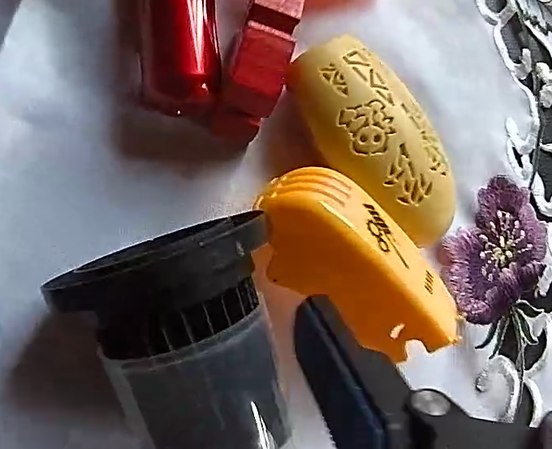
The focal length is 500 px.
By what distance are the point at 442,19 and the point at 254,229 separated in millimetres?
148

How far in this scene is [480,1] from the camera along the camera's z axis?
0.672 ft

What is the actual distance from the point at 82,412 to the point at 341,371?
3.26 inches

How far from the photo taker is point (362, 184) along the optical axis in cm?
14.8

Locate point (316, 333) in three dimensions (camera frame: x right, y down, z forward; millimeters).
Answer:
(10, 24, 109)

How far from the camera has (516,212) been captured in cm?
19.1

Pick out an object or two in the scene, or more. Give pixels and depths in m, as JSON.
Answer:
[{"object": "yellow oval case", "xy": [375, 127], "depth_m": 0.147}, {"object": "red metal capsule", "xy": [175, 12], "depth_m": 0.138}, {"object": "orange comb-like cap", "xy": [357, 272], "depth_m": 0.132}, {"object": "black cylinder", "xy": [188, 362], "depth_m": 0.103}, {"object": "red wooden block", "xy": [256, 61], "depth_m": 0.134}]

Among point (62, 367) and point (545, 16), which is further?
point (545, 16)

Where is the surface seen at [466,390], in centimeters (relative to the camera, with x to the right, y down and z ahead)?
(7.5, 6.3, 17.4)

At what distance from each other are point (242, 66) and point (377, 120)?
44 mm

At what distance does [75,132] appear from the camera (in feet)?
0.472

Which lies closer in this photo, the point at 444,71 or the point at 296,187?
the point at 296,187

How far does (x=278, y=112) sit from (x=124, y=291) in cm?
9.1

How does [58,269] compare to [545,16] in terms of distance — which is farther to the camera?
[545,16]

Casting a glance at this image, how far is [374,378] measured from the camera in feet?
0.306

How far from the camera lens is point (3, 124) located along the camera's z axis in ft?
0.448

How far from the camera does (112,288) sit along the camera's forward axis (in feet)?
0.318

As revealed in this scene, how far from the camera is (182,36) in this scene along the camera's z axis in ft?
0.452
